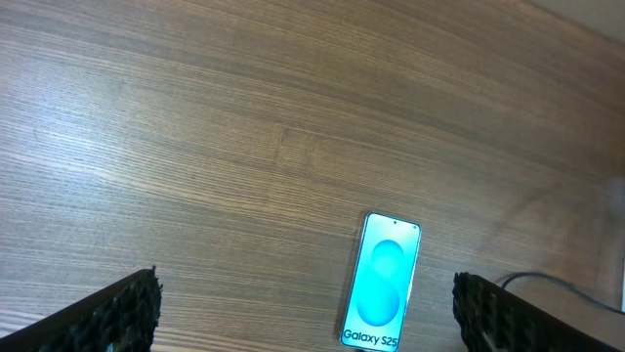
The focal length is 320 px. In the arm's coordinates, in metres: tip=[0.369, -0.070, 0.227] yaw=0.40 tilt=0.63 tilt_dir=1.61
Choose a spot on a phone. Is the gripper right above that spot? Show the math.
Phone: at (392, 235)
Going straight down, the gripper lands at: (253, 239)
Error right in the picture ≈ 0.155 m
Error up in the picture ≈ 0.004 m
Picture right, in the arm's axes = (cos(yaw), sin(yaw)) = (cos(0.40), sin(0.40)) = (0.921, 0.389)
Picture up, in the arm's axes = (-sin(yaw), cos(yaw)) = (-0.389, 0.921)
Move = error right · picture right + error up · picture up = 0.155 · (0.921, 0.389) + 0.004 · (-0.389, 0.921) = (0.141, 0.064) m
New position = tip + move = (0.369, -0.070) + (0.141, 0.064) = (0.510, -0.006) m
Length of the move = √(0.141² + 0.064²) = 0.155 m
Lined up (within 0.02 m)? 0.155 ≥ 0.02, so no
